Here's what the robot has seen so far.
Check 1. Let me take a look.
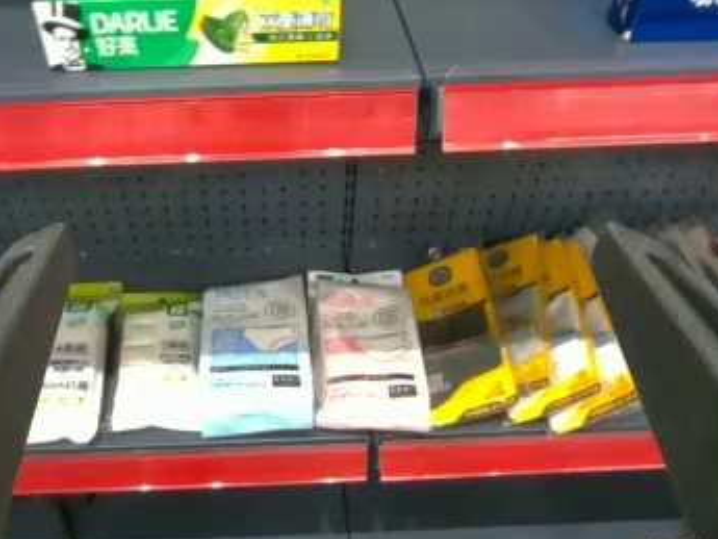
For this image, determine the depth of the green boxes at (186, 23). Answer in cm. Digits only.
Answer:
41.4
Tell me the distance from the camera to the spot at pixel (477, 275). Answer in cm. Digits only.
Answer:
84.3
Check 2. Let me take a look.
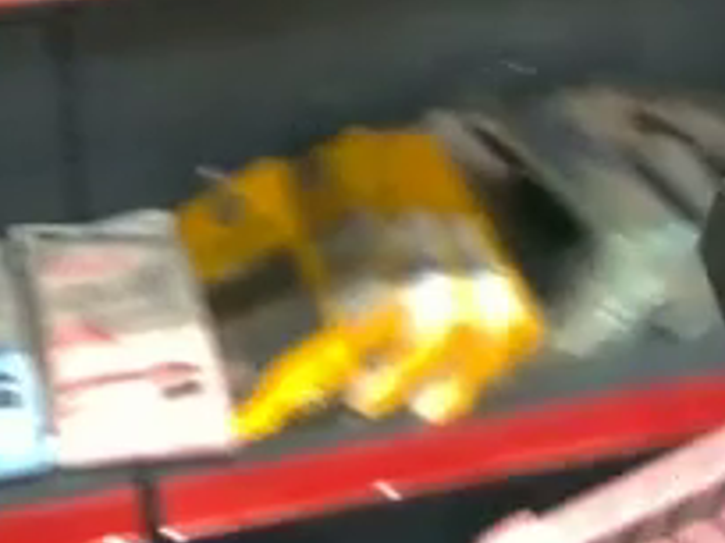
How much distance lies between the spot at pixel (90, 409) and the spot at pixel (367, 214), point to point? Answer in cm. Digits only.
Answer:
26.2
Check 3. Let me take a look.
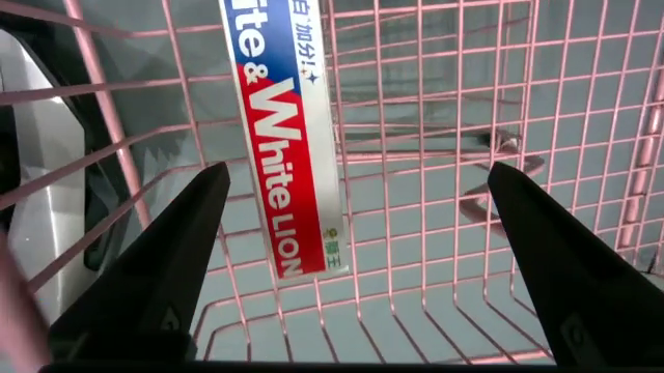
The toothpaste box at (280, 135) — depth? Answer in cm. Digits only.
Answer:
13.4
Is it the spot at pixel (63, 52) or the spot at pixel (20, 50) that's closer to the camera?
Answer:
spot at pixel (20, 50)
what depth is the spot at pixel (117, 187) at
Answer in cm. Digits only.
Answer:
63.8
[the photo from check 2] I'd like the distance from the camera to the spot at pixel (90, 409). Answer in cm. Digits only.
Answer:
74.5
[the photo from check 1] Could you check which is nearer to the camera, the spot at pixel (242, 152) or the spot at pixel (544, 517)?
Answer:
spot at pixel (242, 152)
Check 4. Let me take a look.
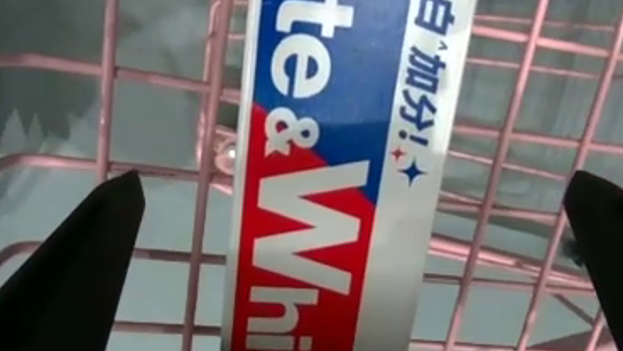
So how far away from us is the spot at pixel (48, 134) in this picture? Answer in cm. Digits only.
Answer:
72.7
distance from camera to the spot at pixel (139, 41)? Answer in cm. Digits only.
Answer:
70.6
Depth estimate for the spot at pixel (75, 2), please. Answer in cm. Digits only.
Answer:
69.6
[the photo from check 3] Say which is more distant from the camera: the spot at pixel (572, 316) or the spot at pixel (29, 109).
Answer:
spot at pixel (29, 109)
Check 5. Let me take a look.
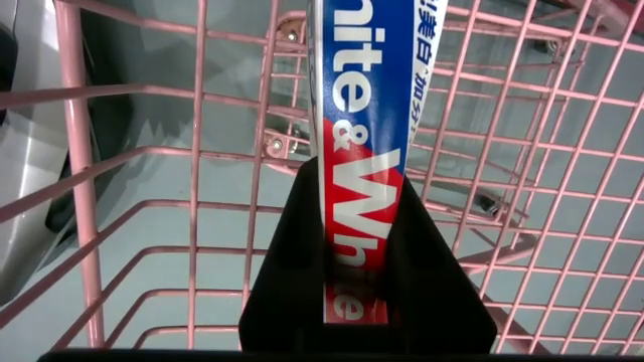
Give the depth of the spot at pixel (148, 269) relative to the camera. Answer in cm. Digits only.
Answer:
82.6
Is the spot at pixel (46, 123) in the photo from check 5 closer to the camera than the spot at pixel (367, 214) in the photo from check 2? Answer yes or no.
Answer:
Yes
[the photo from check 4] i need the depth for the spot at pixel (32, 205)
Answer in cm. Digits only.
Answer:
75.4
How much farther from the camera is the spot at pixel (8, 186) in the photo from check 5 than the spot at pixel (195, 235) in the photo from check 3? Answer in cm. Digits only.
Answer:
38.5
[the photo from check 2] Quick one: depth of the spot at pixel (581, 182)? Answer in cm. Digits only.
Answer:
89.6
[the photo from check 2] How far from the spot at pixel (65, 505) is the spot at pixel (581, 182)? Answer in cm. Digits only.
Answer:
44.6
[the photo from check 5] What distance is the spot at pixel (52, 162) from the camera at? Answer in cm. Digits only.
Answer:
50.0
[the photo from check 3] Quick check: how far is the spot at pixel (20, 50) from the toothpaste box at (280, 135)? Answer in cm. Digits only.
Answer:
56.5
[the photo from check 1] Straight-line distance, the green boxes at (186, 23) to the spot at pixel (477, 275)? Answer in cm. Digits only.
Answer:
52.3
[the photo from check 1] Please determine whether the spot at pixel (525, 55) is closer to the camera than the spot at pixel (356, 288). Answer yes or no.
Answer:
Yes
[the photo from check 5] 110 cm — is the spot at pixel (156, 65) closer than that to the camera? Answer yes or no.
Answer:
Yes
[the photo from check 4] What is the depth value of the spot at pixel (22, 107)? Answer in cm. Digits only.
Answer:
71.5
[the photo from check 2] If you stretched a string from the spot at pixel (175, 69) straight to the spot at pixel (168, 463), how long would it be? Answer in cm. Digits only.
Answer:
30.3
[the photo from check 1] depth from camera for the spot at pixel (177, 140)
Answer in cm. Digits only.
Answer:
41.5
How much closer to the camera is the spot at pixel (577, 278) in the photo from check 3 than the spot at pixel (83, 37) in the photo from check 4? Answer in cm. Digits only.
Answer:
62.7
